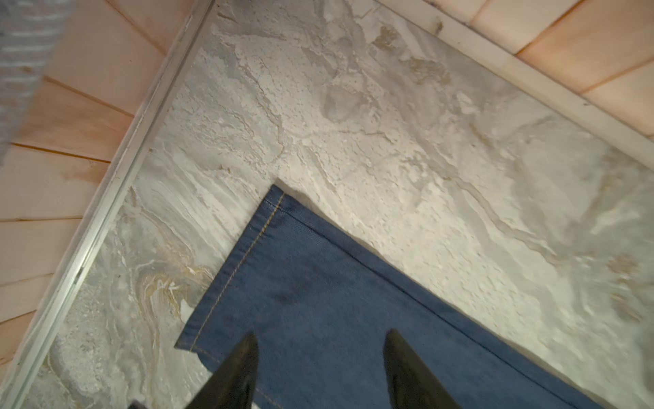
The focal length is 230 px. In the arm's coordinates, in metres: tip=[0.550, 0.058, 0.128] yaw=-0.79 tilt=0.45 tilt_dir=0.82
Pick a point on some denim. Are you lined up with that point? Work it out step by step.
Denim: pixel (300, 287)
Going straight down, the gripper lands at: (323, 267)
Offset right in the image ~ -0.020 m
Offset up in the image ~ -0.016 m
Image right, in the arm's axes = (cos(yaw), sin(yaw)) = (cos(-0.79), sin(-0.79)) = (0.704, -0.710)
Image up, in the arm's axes = (-sin(yaw), cos(yaw)) = (0.710, 0.704)
Move = offset right * image right + offset up * image up = -0.020 * (0.704, -0.710) + (-0.016) * (0.710, 0.704) = (-0.025, 0.003) m
Target = tip + move = (0.550, 0.058) + (-0.025, 0.003) = (0.525, 0.061) m
Length of the move = sqrt((-0.025)**2 + 0.003**2) = 0.025 m
Lined up (within 0.02 m)? 0.025 >= 0.02, so no
